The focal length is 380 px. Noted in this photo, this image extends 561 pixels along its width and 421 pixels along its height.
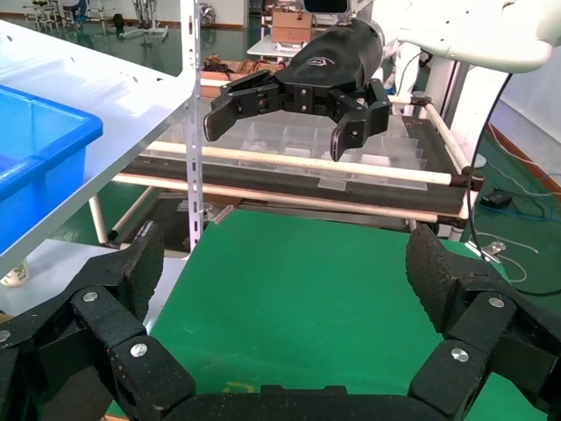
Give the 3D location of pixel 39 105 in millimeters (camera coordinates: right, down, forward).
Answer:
(-206, -90, 317)

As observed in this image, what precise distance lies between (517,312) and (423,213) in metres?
0.878

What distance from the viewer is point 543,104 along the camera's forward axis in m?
2.657

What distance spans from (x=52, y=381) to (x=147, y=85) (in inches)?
20.84

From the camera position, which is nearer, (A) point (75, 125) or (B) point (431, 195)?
(A) point (75, 125)

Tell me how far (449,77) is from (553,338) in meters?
1.754

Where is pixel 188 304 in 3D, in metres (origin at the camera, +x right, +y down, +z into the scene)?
(-0.143, 0.145, 0.581)

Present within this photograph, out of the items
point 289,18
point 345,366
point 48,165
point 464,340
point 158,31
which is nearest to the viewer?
point 464,340

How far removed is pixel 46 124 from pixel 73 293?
0.923ft

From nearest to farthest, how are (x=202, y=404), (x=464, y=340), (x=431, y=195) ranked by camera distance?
(x=202, y=404), (x=464, y=340), (x=431, y=195)

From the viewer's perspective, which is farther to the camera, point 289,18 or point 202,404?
point 289,18

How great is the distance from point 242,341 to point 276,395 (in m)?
0.486

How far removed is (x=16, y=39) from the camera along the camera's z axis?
0.516 meters

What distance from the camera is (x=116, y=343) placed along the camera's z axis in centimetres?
8.8

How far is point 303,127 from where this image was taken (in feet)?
3.824

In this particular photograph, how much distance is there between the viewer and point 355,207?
3.109ft

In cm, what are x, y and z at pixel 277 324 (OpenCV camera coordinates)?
(-0.5, 16.8, 56.2)

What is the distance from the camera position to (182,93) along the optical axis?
1.855ft

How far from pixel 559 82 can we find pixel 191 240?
2789mm

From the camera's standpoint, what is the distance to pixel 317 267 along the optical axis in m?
0.676

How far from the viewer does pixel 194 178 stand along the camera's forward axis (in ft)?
2.233

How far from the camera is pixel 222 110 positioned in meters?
0.313

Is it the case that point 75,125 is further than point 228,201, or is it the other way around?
point 228,201
